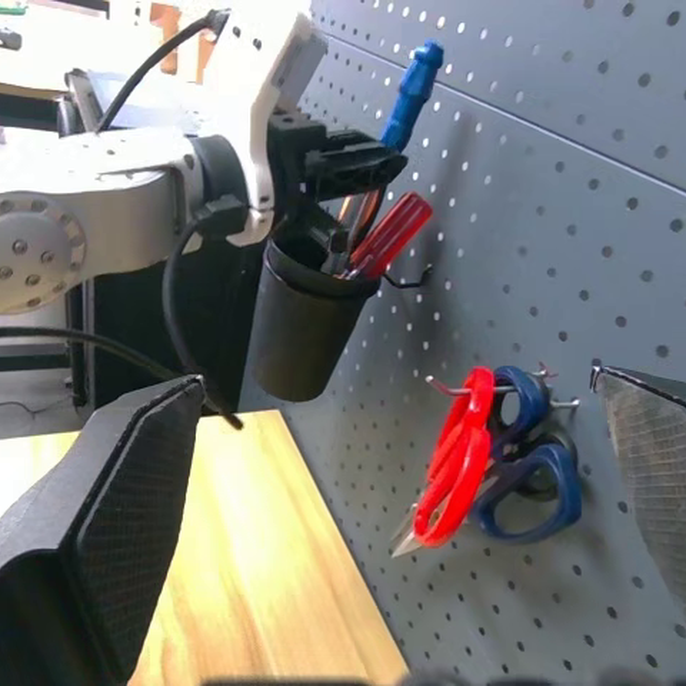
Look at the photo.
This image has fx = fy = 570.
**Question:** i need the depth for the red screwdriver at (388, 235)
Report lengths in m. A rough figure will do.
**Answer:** Somewhere near 0.37 meters.

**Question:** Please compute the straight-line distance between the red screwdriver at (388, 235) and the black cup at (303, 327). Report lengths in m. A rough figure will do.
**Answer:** 0.08 meters or so.

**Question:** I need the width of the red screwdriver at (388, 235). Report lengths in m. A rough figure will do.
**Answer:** Just about 0.02 meters.

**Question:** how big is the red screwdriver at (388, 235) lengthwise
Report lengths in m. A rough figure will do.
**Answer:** Probably 0.06 meters.

